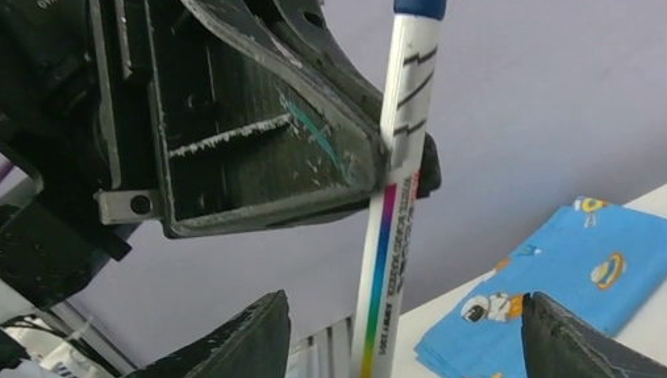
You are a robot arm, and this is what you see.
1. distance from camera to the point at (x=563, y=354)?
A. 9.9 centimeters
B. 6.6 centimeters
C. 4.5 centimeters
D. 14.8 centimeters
A
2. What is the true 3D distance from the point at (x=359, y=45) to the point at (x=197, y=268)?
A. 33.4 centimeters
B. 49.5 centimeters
A
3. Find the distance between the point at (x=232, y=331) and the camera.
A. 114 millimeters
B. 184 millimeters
A
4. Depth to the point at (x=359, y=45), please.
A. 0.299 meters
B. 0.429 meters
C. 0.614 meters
C
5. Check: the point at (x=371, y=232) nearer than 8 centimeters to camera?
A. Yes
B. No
B
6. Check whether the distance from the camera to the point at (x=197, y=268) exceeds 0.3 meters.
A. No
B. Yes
B
